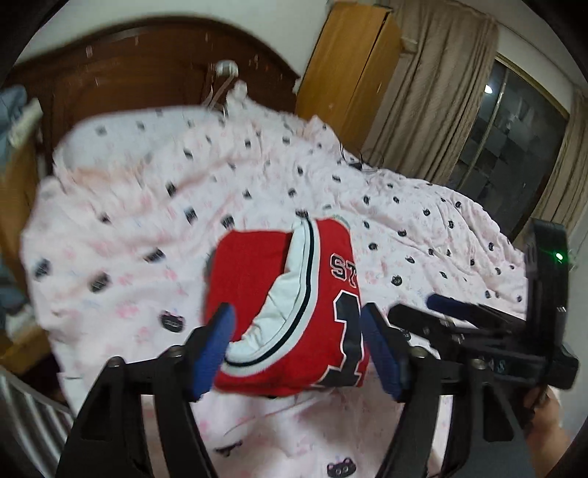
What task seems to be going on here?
Someone seems to be folding clothing on a bed.

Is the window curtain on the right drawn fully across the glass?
No, it is partly open and the dark glass shows.

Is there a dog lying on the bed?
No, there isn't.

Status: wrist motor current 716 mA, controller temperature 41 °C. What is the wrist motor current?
716 mA

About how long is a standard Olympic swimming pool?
50 metres

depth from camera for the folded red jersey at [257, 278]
23.3 cm

